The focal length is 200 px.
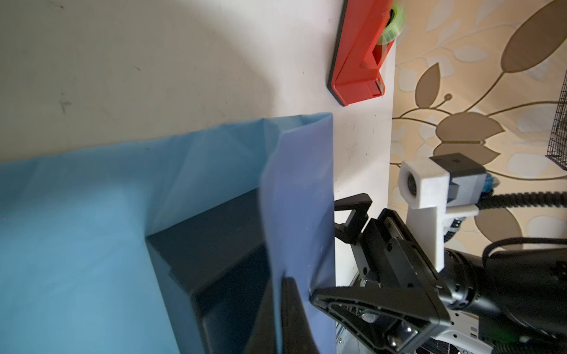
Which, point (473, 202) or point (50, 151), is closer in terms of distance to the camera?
point (50, 151)

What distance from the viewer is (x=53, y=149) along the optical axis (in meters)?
0.10

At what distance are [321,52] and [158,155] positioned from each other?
9.47 inches

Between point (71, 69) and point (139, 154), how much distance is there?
1.90 inches

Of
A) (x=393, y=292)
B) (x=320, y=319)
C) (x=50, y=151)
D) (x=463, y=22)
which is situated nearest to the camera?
(x=50, y=151)

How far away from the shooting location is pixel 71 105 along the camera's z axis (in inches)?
3.99

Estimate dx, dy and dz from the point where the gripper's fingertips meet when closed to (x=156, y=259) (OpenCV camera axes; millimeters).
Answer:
(-80, -2, 31)

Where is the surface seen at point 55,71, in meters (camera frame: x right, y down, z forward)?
(-0.112, -0.048, 0.096)

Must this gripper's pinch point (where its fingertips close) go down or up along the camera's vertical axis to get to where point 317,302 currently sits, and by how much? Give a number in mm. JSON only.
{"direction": "down", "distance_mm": 44}

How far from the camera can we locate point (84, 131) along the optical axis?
0.346ft

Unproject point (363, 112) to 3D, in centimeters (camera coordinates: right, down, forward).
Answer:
(16.8, -12.6, 41.2)

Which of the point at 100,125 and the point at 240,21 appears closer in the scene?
the point at 100,125

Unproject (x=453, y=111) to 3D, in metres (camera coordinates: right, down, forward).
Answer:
(0.478, -0.173, 0.553)

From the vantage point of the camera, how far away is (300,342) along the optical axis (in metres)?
0.06

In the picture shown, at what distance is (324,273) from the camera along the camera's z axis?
0.17 m

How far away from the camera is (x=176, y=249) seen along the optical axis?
12.1 centimetres

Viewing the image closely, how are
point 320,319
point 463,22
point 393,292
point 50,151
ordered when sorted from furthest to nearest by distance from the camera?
point 463,22 → point 320,319 → point 393,292 → point 50,151

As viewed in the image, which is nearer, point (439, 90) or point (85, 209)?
point (85, 209)

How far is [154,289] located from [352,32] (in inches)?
13.95

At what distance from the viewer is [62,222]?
0.339 ft

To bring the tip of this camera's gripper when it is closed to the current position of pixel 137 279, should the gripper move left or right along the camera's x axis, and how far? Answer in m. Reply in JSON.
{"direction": "left", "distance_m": 0.098}

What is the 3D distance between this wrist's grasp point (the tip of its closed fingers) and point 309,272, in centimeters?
5.8

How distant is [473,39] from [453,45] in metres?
0.04

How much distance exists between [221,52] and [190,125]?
6.2 cm

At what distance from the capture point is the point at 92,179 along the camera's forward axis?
0.11m

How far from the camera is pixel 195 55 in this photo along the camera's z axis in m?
0.14

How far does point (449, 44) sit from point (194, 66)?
680mm
